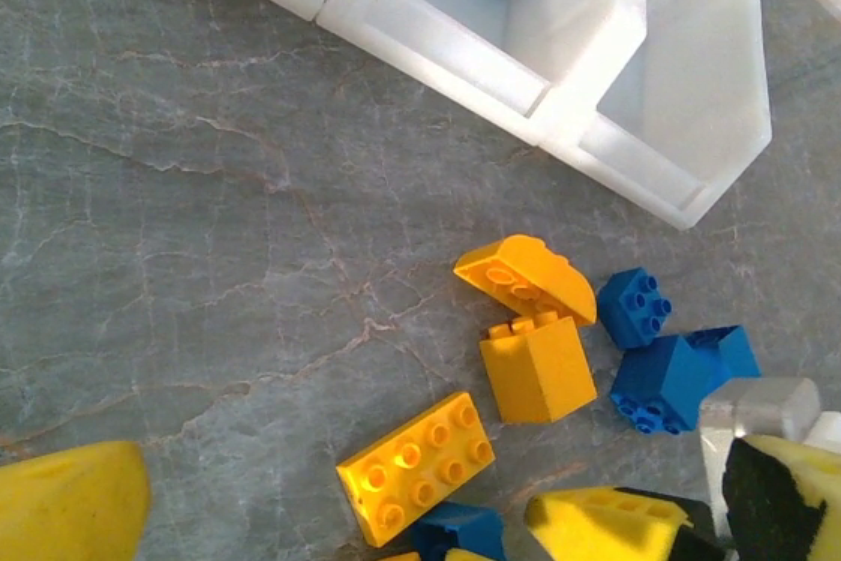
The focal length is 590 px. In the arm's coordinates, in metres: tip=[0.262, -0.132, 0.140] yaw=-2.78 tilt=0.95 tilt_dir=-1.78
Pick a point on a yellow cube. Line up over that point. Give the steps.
Yellow cube: at (537, 366)
Spot straight below the gripper: (200, 451)
Offset right in the image ≈ 0.126 m
Offset up in the image ≈ 0.033 m
Image right, in the arm's axes = (cos(yaw), sin(yaw)) = (cos(-2.78), sin(-2.78)) = (-0.935, -0.354)
Image up, in the arm's axes = (-sin(yaw), cos(yaw)) = (0.354, -0.935)
Move = offset right × image right + offset up × image up = 0.126 × (-0.935, -0.354) + 0.033 × (0.354, -0.935) = (-0.106, -0.075) m
Goal = tip + move = (0.262, -0.132) + (-0.106, -0.075) = (0.156, -0.207) m
Distance to move = √((-0.106)² + (-0.075)²) = 0.130 m
Already lined up (within 0.02 m)? 0.130 ≥ 0.02, so no
